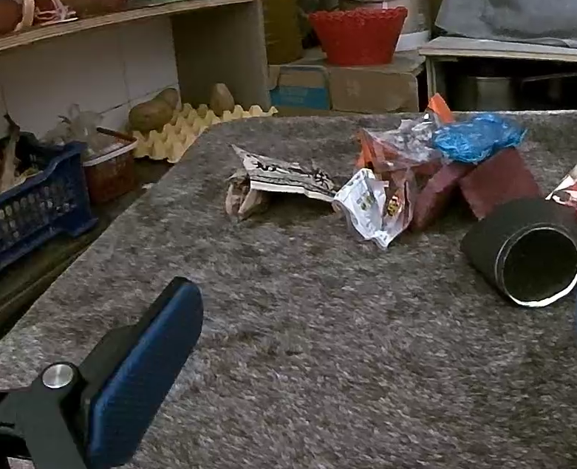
Guess how far the spot at pixel 414,91 is from the lens.
It's about 32.8 inches away.
Guess how far the spot at pixel 340,32 is from the lens.
It's about 36.4 inches away.
Guess how far the spot at pixel 291,231 is from the lens.
It's about 15.8 inches away.
Guess how far the spot at pixel 241,57 is from the lens.
It's about 38.5 inches away.
Guess how far the spot at pixel 460,387 is from the lens.
It's about 8.8 inches away.
Guess how far the spot at pixel 445,61 is from the lens.
It's about 38.4 inches away.
How far does the spot at pixel 576,74 lie from the point of view of this shot?
Close to 34.6 inches.
